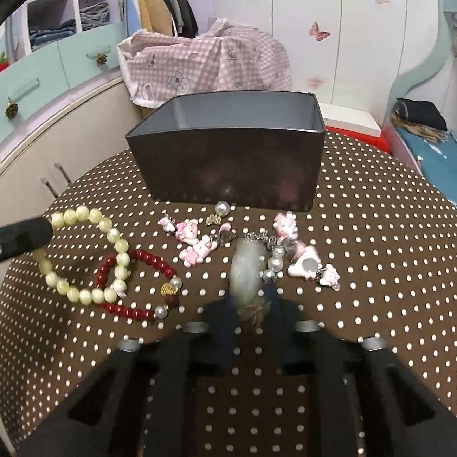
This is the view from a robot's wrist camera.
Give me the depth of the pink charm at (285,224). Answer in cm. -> 15.3 cm
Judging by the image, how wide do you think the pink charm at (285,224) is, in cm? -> 1.6 cm
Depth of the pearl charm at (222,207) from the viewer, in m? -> 0.162 m
